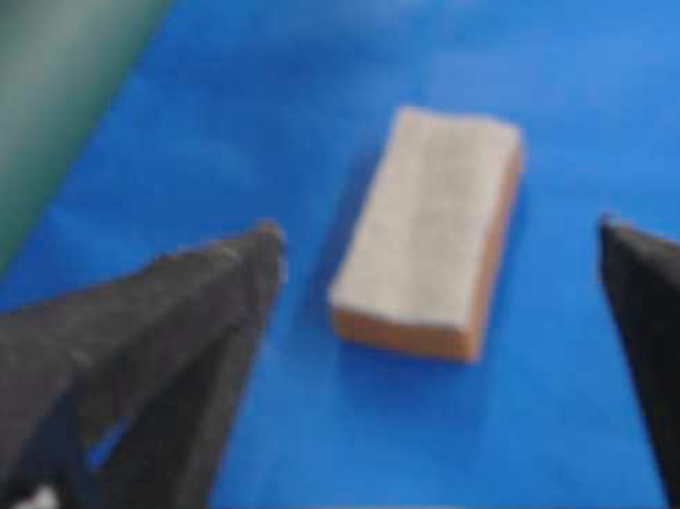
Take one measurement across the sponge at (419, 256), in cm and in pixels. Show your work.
True size ~ 10.3 cm
Endpoints: (397, 352), (452, 114)
Size in the image = sqrt((452 - 397)**2 + (352 - 114)**2) = 244 px
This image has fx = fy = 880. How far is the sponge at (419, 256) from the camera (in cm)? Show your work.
Distance = focal length * true size / size in the image = 880 * 10.3 / 244 = 37.1 cm
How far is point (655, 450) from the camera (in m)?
0.135
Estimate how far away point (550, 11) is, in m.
0.464
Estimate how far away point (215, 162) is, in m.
0.426
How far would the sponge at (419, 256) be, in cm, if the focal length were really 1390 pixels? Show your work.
Distance = focal length * true size / size in the image = 1390 * 10.3 / 244 = 58.7 cm
